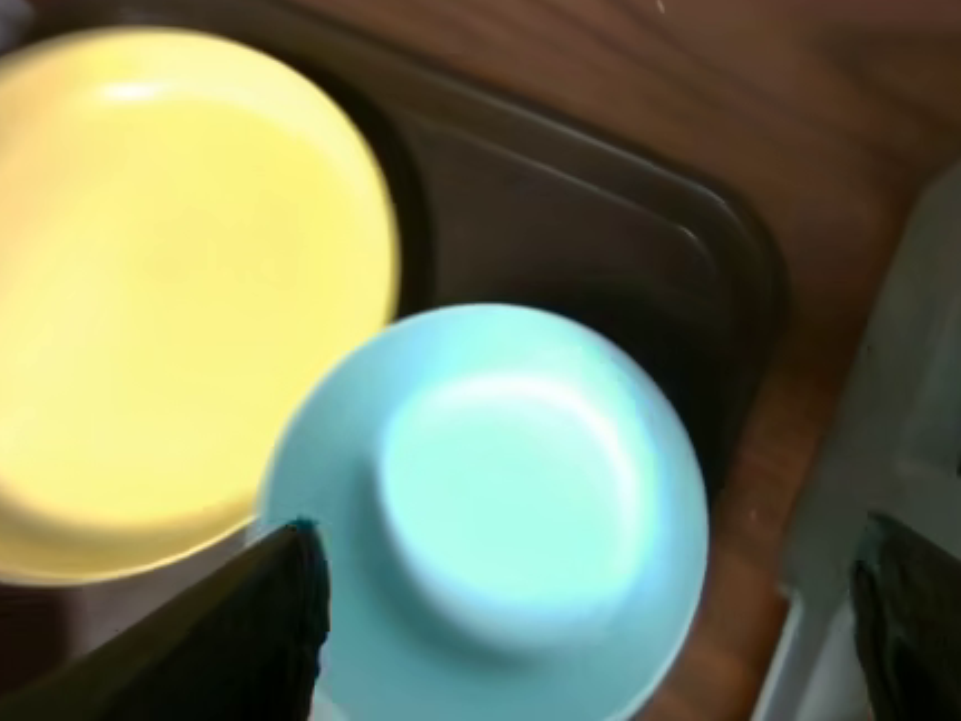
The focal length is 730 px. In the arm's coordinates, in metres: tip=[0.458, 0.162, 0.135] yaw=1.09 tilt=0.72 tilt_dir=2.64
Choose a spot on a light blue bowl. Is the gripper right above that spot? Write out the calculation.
Light blue bowl: at (505, 485)
Going straight down, the gripper lands at: (568, 556)
Gap right in the image ≈ -0.020 m
Gap up in the image ≈ 0.021 m
Image right, in the arm's axes = (cos(yaw), sin(yaw)) = (cos(1.09), sin(1.09)) = (0.462, 0.887)
Image up, in the arm's axes = (-sin(yaw), cos(yaw)) = (-0.887, 0.462)
Move = gap right × image right + gap up × image up = -0.020 × (0.462, 0.887) + 0.021 × (-0.887, 0.462) = (-0.028, -0.008) m
New position = tip + move = (0.458, 0.162) + (-0.028, -0.008) = (0.430, 0.154) m
Distance to move = √((-0.028)² + (-0.008)²) = 0.029 m
Lined up (within 0.02 m)? 0.029 ≥ 0.02, so no
